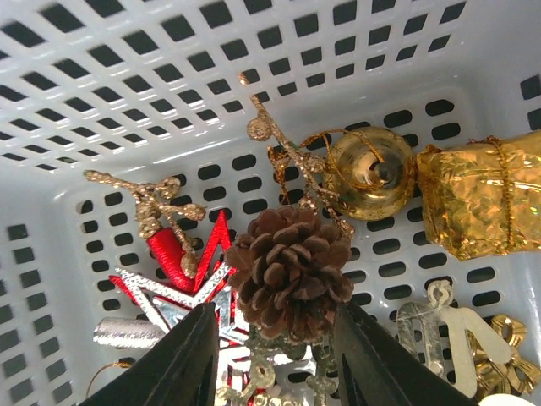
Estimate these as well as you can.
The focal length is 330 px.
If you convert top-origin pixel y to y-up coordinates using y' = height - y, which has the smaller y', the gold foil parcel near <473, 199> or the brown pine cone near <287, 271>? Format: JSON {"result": "the brown pine cone"}
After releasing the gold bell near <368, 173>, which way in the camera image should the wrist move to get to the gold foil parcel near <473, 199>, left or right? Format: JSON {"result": "right"}
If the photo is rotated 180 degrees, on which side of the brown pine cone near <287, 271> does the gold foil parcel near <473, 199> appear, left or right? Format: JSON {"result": "left"}
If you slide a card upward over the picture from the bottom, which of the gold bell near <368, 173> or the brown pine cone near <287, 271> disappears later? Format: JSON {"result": "the gold bell"}
